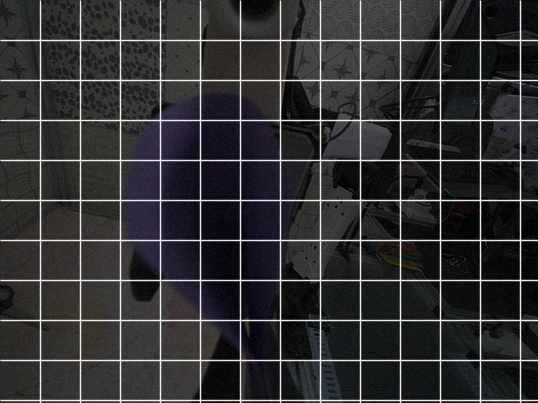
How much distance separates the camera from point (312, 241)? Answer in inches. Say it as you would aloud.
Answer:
nineteen inches
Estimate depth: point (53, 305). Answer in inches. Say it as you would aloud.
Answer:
eighteen inches
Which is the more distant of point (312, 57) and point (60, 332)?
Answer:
point (312, 57)
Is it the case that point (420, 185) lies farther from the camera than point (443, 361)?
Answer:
yep
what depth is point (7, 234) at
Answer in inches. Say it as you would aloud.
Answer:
twenty-two inches
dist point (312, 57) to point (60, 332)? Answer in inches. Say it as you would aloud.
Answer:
thirty-two inches
